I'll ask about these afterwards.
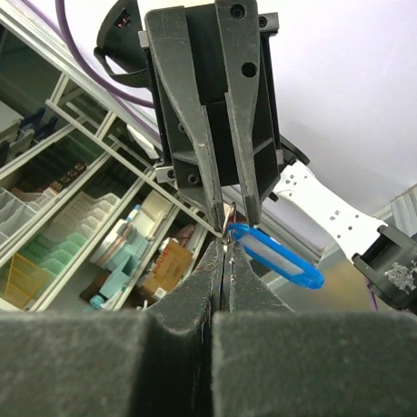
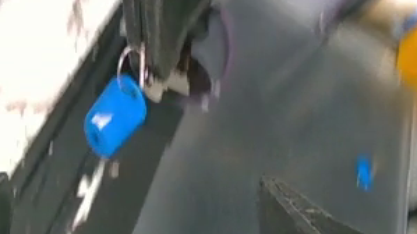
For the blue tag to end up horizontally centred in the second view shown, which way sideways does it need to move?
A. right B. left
A
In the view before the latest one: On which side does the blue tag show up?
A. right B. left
A
